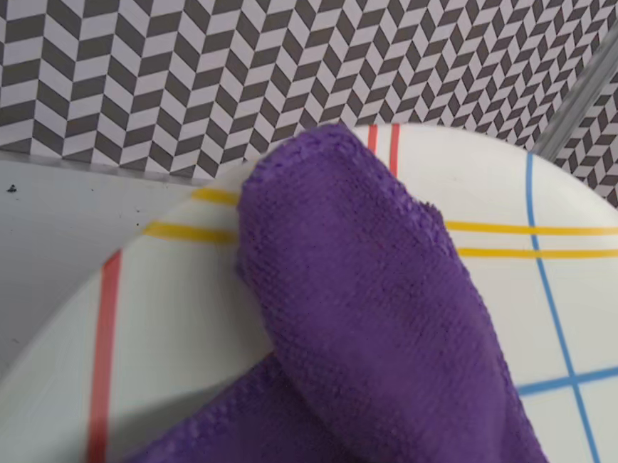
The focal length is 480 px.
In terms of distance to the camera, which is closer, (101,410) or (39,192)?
(101,410)

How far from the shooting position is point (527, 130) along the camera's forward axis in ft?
2.465

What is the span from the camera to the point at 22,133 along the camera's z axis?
20.69 inches

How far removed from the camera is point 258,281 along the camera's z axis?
9.1cm

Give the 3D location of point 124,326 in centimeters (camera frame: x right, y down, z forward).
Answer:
(-3.2, 1.6, 9.4)

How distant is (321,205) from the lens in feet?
0.311

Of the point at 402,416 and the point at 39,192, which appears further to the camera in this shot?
the point at 39,192

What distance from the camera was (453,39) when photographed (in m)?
0.589

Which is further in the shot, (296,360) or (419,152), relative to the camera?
(419,152)

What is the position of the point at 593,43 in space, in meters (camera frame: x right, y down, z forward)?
(0.443, -0.273, 0.663)

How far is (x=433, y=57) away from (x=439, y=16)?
0.053 m

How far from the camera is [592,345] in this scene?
0.468ft

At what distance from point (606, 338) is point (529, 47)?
0.610 metres

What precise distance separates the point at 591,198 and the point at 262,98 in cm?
45.7

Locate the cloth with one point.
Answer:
(378, 348)

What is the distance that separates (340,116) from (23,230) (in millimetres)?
357

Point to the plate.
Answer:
(614, 310)

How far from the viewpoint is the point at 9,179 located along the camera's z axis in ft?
1.594

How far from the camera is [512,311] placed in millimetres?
136
